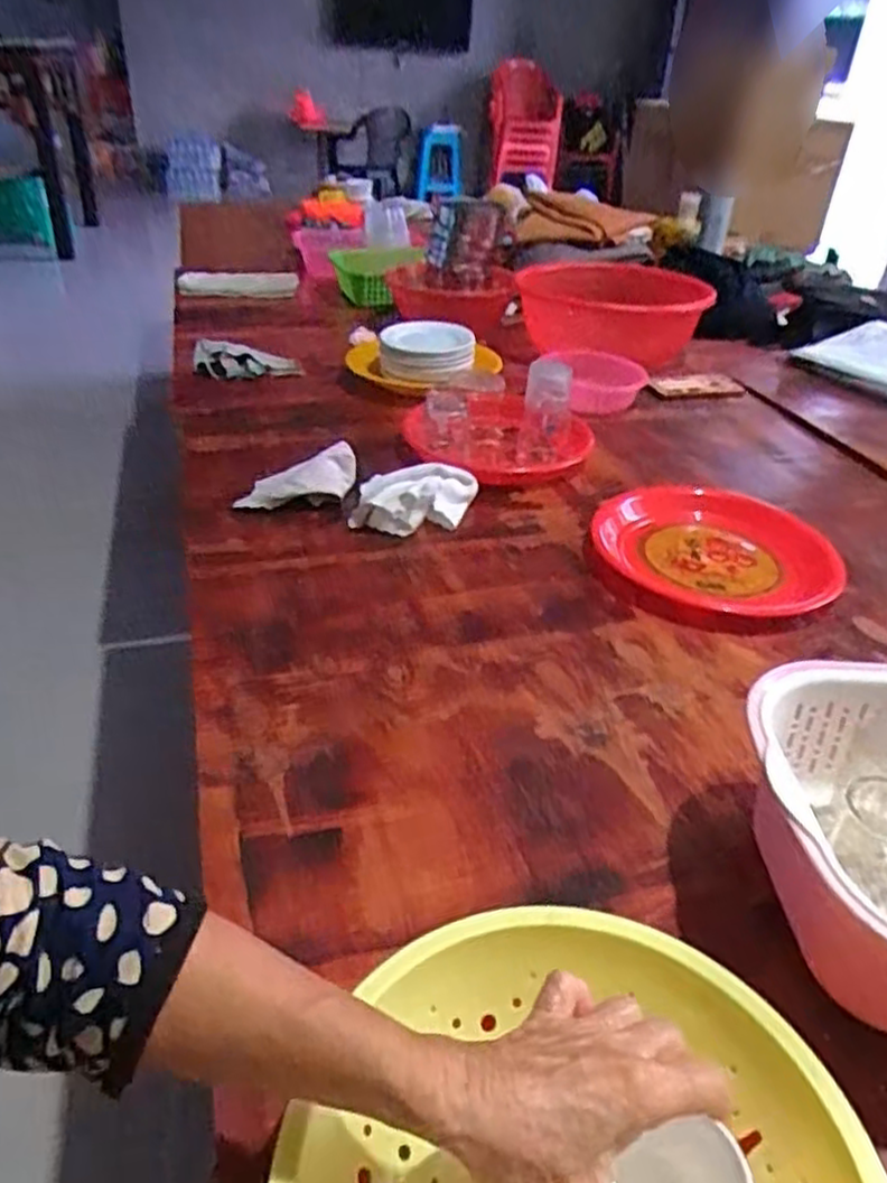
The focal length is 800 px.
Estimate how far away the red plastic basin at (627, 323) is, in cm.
148.8
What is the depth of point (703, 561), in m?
0.88
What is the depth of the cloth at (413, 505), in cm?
92.8
